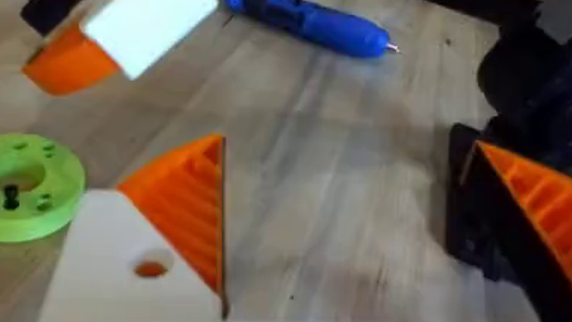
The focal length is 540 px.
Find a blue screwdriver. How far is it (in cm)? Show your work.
Location: (312, 14)
Endpoints: (304, 39), (315, 4)
Apparent size = √((315 − 304)² + (39 − 4)²) = 37 px
True size ≈ 4.6 cm
Distance from the camera = focal length × true size ÷ apparent size = 540 × 4.6 ÷ 37 = 67.1 cm
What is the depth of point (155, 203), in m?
0.135
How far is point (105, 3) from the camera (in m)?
0.267
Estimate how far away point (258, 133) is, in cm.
51.2
